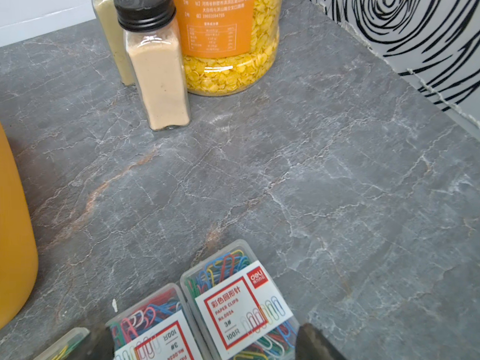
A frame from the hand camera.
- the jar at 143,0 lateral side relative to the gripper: left
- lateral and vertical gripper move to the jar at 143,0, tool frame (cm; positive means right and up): [-4.3, 12.2]
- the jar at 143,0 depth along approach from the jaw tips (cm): 14.4
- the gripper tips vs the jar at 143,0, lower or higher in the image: lower
